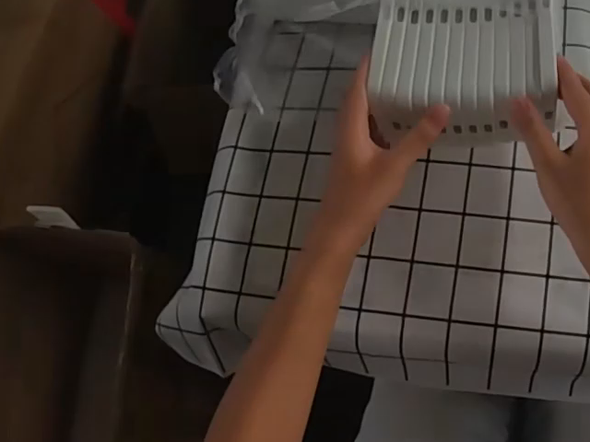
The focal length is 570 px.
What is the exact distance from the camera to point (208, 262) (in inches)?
21.29

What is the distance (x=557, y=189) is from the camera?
1.108 feet

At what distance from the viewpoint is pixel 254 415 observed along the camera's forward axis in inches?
15.36

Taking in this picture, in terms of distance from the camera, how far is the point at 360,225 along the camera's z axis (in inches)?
16.09

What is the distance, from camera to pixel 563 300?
1.380ft

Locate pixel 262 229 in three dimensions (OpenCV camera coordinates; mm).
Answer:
(-31, 8, 535)

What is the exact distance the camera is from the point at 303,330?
408 mm

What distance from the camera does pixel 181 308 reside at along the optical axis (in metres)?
0.55

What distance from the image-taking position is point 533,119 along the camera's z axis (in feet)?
1.18

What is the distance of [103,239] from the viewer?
0.75 metres
